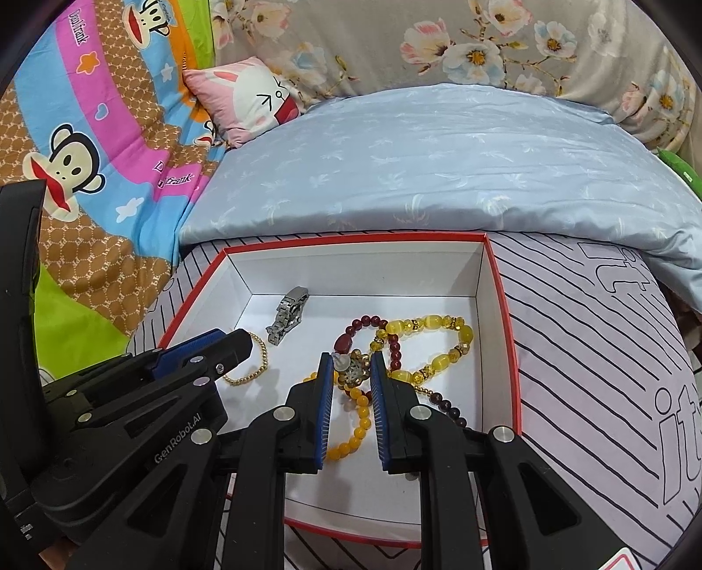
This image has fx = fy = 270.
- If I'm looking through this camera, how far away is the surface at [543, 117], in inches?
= 19.2
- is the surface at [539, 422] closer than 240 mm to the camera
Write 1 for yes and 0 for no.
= 1
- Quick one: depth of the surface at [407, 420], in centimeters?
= 7.5
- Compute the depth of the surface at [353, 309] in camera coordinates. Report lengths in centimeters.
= 23.3
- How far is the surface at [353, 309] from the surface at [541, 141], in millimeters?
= 483
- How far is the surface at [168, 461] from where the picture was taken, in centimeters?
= 5.1
